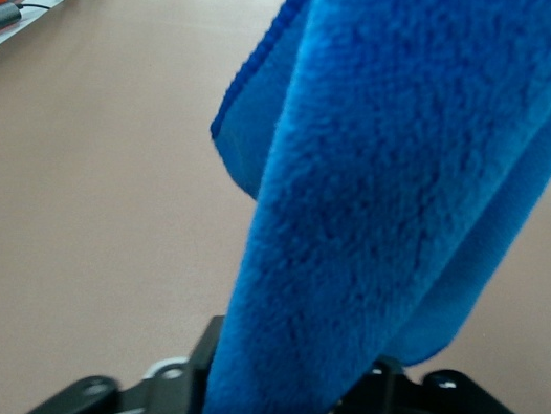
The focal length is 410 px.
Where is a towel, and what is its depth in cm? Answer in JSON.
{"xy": [410, 102], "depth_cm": 7.7}
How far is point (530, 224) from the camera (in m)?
0.45
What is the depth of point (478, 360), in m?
0.32
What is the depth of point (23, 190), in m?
0.40
